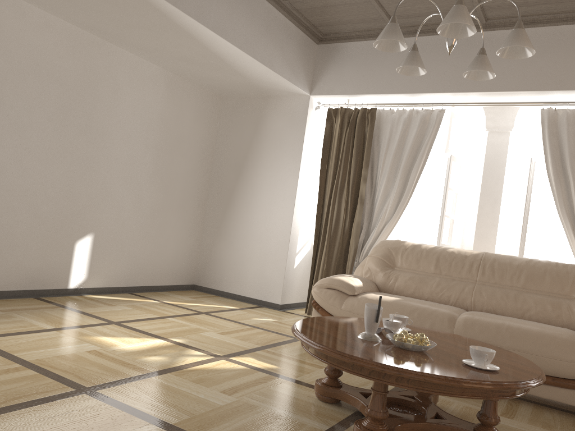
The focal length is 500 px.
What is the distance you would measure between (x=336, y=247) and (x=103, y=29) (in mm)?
2939

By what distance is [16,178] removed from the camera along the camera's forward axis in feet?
12.8

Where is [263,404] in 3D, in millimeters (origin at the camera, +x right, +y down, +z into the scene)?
(-117, 909, 2389)

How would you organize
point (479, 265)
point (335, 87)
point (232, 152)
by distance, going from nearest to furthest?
point (479, 265) → point (335, 87) → point (232, 152)

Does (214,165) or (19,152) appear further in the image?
(214,165)

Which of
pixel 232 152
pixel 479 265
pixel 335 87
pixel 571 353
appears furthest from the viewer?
pixel 232 152

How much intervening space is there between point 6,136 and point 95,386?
2.40m

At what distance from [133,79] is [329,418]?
3734mm

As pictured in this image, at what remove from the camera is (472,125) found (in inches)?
213

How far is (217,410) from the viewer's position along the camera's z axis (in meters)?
2.24

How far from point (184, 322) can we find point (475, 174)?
3333 millimetres

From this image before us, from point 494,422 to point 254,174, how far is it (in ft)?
12.7

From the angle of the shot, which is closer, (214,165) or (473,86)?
(473,86)

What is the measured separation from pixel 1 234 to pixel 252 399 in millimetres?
2594

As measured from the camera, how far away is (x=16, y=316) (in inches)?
134

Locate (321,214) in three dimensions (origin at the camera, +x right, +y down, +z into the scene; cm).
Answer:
(36, -1, 527)

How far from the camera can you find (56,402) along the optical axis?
207 centimetres

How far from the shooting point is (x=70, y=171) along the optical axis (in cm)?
431

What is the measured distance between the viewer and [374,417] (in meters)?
2.04

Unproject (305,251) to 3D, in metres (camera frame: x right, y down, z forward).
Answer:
(0.20, 0.41, 5.58)

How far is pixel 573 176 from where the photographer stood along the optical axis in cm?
412

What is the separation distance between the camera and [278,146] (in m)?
5.44

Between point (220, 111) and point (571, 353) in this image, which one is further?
point (220, 111)
